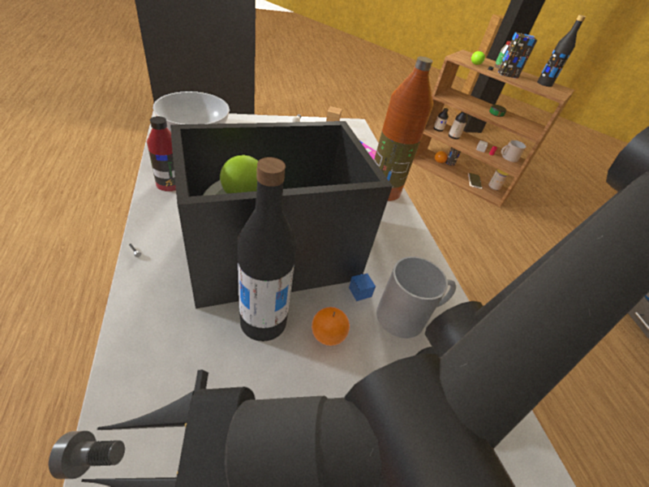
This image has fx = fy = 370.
Input: Which of the bolt near (82, 454) and the bowl near (191, 109) is the camera farther from?
1. the bolt 2. the bowl
Output: 2.
Input: Is the block near (362, 286) farther from the camera than the bottle near (266, 258), or is it the other way around?
1. the bottle 2. the block
Output: 2.
Input: Could you tell me how far apart the bolt near (82, 454) and the bottle near (266, 258) really are?
1. 6.2 inches 2. 9.9 inches 3. 15.8 inches 4. 25.3 inches
Output: 2.
Input: how much deeper in the frame is point (203, 170) than point (452, 435)
1. 15.7 inches 2. 28.8 inches
Output: 1.
Input: Work out how far point (348, 253) is from the camera's viewpoint.
1. 24.7 inches 2. 45.6 inches 3. 84.4 inches 4. 155.9 inches
Output: 1.
